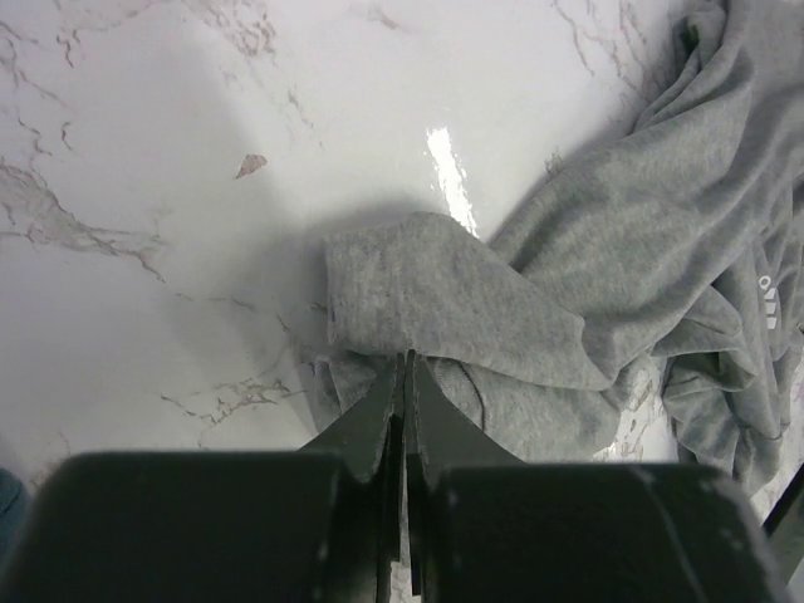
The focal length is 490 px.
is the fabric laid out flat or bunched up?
bunched up
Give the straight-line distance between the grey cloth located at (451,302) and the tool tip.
4.2 centimeters
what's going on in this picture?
a black gripper is over a crumpled grey piece of fabric lying on a white marble-patterned surface.
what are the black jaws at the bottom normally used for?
they're used for gripping and picking things up.
